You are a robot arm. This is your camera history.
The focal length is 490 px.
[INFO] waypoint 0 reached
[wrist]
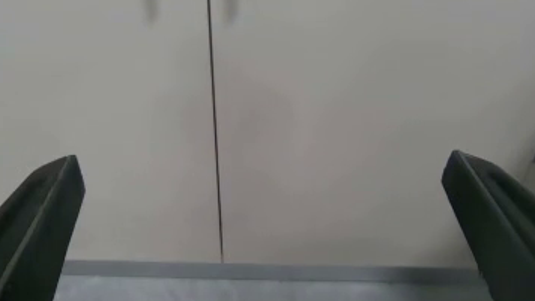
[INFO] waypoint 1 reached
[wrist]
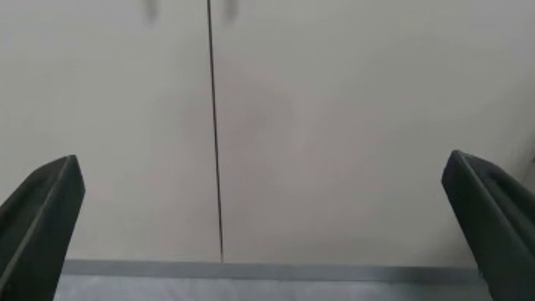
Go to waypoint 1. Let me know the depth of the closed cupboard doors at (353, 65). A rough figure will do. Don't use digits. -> Five hundred seventy-five millimetres.
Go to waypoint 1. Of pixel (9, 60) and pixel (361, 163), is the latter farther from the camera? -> Yep.
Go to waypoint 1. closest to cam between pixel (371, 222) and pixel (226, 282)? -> Pixel (371, 222).
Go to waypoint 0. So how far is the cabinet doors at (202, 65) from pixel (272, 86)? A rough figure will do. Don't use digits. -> Eighty-seven millimetres.
